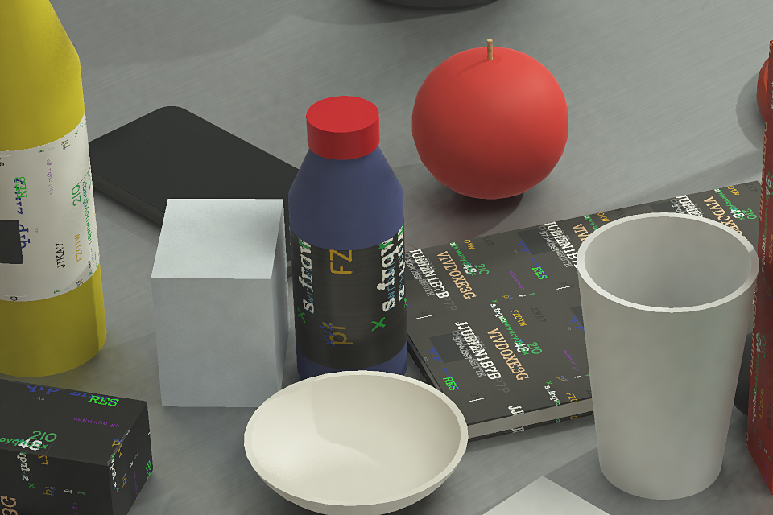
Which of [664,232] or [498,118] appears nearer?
[664,232]

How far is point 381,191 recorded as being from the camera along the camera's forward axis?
1.128 meters

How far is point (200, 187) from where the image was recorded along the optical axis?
51.32 inches

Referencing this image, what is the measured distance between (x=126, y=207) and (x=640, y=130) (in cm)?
25.8

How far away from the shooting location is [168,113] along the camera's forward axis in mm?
1364

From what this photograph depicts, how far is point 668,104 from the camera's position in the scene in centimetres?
137.5

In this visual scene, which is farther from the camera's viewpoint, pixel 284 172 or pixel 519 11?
pixel 519 11

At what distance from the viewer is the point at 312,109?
3.695 feet

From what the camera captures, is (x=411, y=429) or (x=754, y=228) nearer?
(x=411, y=429)

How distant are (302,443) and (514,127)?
0.683 feet

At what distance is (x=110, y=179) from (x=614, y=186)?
0.242 m

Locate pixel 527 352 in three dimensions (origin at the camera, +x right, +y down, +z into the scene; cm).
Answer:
(6.1, 4.1, 118.0)

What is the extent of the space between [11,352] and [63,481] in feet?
0.369

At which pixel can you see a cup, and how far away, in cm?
[663, 352], 105.8 cm

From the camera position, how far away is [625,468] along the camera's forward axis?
1105 millimetres

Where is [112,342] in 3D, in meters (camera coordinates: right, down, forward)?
(-0.122, 0.038, 1.212)

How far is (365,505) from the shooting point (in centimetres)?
107.5

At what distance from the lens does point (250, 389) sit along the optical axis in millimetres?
1163

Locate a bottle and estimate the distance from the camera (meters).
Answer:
(347,245), 1.129 meters
